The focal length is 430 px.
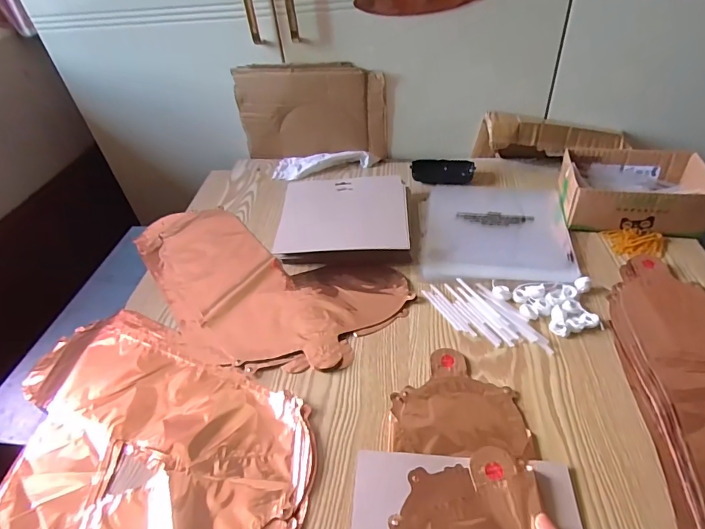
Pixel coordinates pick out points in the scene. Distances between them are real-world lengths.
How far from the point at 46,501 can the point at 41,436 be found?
0.08m

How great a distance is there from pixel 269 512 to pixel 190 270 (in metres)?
0.39

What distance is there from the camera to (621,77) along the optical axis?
28.58 inches

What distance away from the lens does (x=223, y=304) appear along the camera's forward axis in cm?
60.1

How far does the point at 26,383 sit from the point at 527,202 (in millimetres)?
759

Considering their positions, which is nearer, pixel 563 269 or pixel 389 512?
pixel 389 512

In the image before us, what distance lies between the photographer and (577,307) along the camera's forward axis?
52.3 centimetres

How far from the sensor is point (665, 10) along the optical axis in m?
0.65

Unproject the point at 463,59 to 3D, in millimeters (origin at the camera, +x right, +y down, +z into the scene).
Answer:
(192, -354, 734)

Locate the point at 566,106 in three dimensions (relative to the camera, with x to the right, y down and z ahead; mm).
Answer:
(387, -286, 772)

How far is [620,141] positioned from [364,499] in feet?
2.37

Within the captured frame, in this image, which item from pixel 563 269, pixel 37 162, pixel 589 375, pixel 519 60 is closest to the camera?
pixel 589 375

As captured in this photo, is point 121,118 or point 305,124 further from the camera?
point 121,118

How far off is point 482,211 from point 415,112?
245 mm

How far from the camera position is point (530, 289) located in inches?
21.60

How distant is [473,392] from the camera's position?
45.3 centimetres

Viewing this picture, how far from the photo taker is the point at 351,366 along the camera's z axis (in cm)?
50.0

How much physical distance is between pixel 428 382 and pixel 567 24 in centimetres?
61.7

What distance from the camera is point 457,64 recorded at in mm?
741

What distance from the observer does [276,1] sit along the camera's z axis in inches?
27.68

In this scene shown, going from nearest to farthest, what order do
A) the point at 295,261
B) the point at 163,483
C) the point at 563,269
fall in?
the point at 163,483 < the point at 563,269 < the point at 295,261

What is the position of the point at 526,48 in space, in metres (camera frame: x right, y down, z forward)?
(0.295, -0.365, 0.721)
